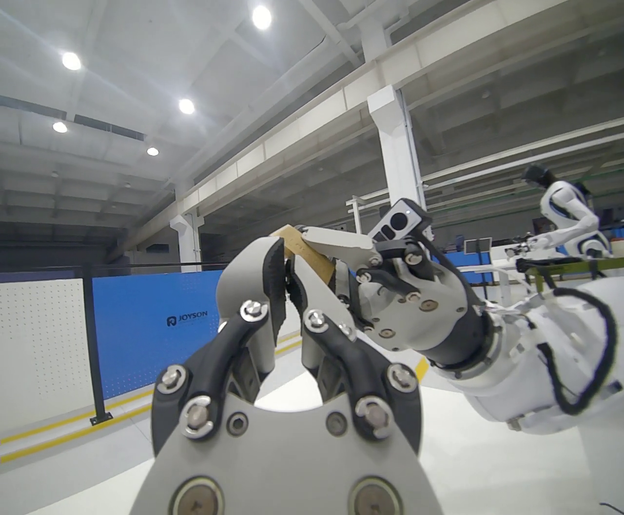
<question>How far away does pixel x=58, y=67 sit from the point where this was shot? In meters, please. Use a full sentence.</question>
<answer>The camera sees pixel x=58, y=67 at a depth of 2.264 meters.</answer>
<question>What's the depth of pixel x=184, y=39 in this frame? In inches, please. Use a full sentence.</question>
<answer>Along the camera's viewing axis, pixel x=184, y=39 is 97.3 inches out.</answer>
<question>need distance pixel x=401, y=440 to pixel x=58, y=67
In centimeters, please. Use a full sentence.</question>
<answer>The distance of pixel x=401, y=440 from pixel x=58, y=67 is about 411.4 centimeters.</answer>
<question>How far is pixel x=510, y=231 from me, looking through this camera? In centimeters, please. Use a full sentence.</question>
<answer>Along the camera's viewing axis, pixel x=510, y=231 is 445.1 centimeters out.</answer>
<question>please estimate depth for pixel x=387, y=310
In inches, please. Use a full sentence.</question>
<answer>In this image, the depth of pixel x=387, y=310 is roughly 7.6 inches.</answer>
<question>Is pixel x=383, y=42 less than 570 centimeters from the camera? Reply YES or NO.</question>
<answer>YES</answer>
